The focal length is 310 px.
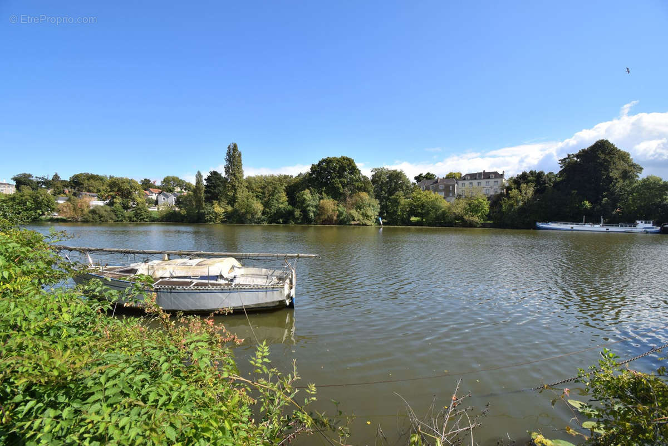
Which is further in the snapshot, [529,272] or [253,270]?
[529,272]

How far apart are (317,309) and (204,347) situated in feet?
34.9

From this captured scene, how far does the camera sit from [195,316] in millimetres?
5785

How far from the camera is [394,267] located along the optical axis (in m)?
23.5

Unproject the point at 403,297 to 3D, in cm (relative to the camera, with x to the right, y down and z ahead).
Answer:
(359, 388, 1587)

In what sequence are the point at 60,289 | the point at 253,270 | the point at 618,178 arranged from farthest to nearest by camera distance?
the point at 618,178 → the point at 253,270 → the point at 60,289

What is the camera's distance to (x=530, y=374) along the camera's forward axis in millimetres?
8828

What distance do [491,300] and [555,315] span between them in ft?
8.79

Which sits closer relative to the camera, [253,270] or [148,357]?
[148,357]

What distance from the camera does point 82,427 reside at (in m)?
2.48

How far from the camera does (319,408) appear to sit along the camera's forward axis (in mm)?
7094

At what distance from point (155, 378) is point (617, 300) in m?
20.9

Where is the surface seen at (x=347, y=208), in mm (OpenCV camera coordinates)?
(3465, -3747, 77812)

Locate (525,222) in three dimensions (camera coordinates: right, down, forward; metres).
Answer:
(45.00, -0.07, 71.88)

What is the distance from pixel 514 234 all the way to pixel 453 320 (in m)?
50.3

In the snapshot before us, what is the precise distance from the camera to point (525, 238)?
153ft

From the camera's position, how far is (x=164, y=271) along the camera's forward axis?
14398 millimetres

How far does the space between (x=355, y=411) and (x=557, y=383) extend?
216 inches

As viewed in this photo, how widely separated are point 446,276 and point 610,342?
996 centimetres

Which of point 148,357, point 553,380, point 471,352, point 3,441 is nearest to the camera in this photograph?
point 3,441

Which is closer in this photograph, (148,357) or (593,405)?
(148,357)

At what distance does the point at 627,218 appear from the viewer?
2557 inches

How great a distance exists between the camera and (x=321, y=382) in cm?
820
